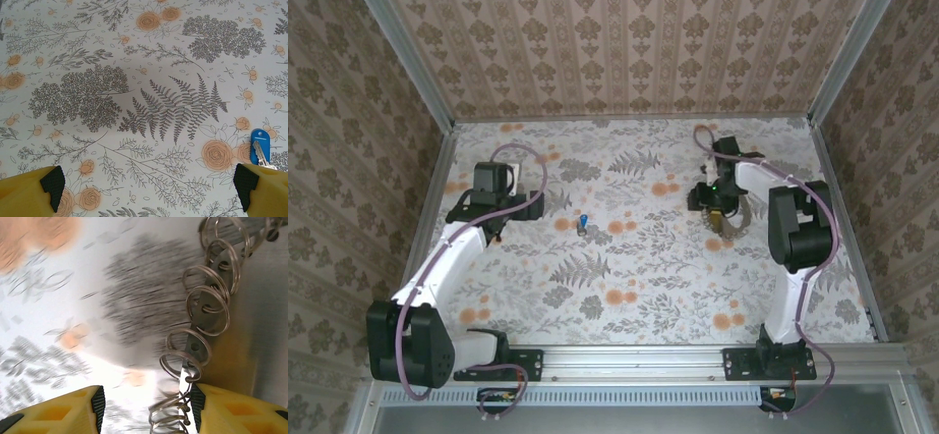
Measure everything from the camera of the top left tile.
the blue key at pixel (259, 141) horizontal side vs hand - right
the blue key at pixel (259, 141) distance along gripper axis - 11.8 centimetres
